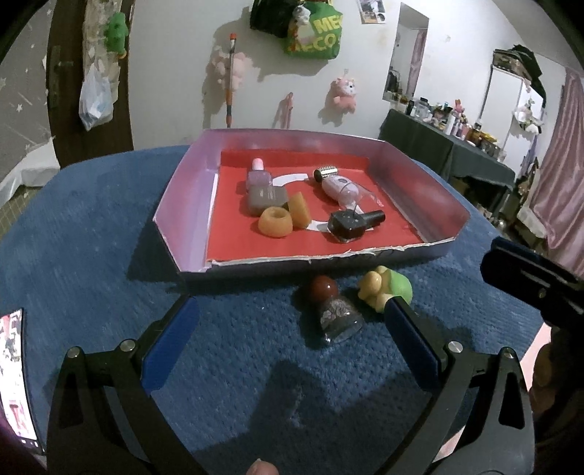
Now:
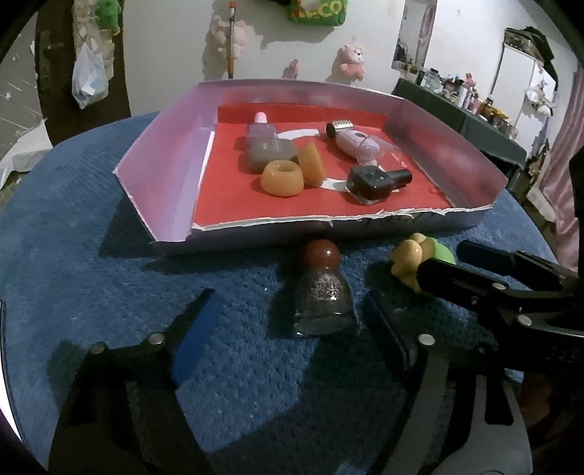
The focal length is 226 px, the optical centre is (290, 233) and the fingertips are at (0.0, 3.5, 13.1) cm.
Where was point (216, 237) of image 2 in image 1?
[228, 270]
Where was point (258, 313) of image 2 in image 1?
[257, 325]
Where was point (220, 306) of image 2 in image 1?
[230, 320]
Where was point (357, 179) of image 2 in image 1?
[336, 222]
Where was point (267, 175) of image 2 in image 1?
[264, 219]
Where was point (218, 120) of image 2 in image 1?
[220, 163]
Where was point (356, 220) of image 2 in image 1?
[328, 259]
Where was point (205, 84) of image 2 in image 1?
[211, 131]
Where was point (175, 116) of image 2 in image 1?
[189, 165]
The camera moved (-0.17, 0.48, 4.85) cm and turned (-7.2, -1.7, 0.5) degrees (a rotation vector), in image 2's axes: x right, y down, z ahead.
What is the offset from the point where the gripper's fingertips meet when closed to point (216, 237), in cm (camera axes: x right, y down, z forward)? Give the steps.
Match in image 1: (228, 270)
Lens distortion: small
Without the rotation = (228, 270) rotated by (7.2, 1.7, -0.5) degrees = (236, 242)
Disparity in x = 236 - 216 = 20 px
Pixels from centre = 236 - 290 = -54 px
Depth = (focal length · move right - pixels from centre · move ahead) / disparity = (226 · (-0.17) - (-54) · 4.85) / 20 = (-38.42 - (-261.9)) / 20 = 223.48 / 20 = 11.2 cm
Right of the camera = (x - centre x) · depth / focal length = (216 - 290) · 11.2 / 226 = -3.7 cm
Down from the camera = (y - centre y) · depth / focal length = (237 - 233) · 11.2 / 226 = 0.2 cm
From the fingertips = (right, down, depth) - fingertips = (-3.7, 0.2, 11.2) - (0.0, 3.5, 13.1) = (-3.7, -3.3, -1.9) cm
Between the fingers? no
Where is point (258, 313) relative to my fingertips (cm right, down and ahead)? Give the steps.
Match in image 1: (257, 325)
Lens distortion: too large to triangulate
Depth ≈ 11.8 cm
Right of the camera ≈ -1.7 cm
Down from the camera ≈ 4.4 cm
From the fingertips = (right, down, depth) - fingertips = (-1.7, 4.4, 11.8) - (0.0, 3.5, 13.1) = (-1.7, 0.9, -1.3) cm
Between the fingers? yes
